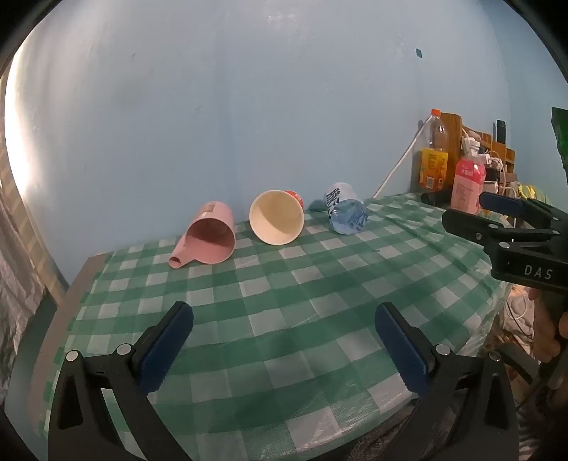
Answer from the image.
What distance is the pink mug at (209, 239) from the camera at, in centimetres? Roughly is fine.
That's 36 cm.

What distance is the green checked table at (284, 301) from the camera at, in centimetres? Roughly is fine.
That's 25 cm.

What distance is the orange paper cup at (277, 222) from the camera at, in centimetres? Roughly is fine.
That's 39 cm.

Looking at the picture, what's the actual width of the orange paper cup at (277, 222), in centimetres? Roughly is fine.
Close to 9 cm.

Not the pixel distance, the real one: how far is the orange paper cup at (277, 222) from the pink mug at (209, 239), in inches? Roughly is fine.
5 in or so.

